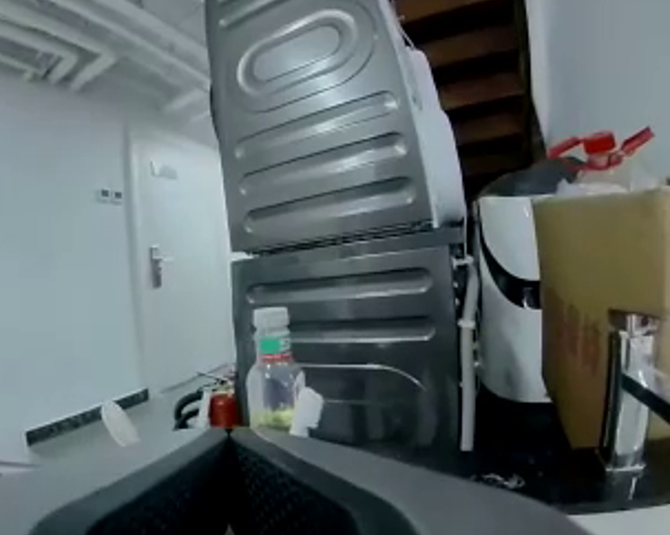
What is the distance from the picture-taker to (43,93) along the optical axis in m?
1.383

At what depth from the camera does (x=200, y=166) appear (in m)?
2.788

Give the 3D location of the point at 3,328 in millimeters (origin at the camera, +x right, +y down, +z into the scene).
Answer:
(-1641, 337, 1135)

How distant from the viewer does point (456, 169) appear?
2.254 feet

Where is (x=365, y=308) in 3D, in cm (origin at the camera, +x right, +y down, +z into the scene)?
(6.4, 8.3, 69.9)

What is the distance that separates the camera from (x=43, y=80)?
1.375 metres

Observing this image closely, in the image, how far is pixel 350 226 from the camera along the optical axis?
2.297 feet

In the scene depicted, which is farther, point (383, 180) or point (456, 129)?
point (456, 129)

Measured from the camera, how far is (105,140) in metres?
1.836

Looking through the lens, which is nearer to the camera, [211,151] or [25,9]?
[25,9]

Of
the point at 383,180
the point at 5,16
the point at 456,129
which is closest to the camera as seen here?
the point at 383,180

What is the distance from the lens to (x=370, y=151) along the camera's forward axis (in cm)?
68.1

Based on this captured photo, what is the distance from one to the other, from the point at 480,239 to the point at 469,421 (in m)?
0.950

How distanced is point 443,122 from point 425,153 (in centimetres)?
10.1

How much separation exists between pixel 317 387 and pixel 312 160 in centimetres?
50.6

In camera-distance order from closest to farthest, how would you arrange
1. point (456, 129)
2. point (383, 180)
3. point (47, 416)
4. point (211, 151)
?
point (383, 180) → point (47, 416) → point (456, 129) → point (211, 151)

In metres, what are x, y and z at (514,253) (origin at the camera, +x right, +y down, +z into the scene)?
(0.642, -0.048, 1.196)

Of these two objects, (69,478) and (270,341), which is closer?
(69,478)

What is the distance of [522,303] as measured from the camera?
1.134 metres

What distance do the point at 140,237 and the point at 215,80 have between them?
170.3 centimetres

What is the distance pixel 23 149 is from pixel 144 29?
1.022 m

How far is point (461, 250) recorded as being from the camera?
687mm

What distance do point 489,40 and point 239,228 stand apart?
1719 millimetres
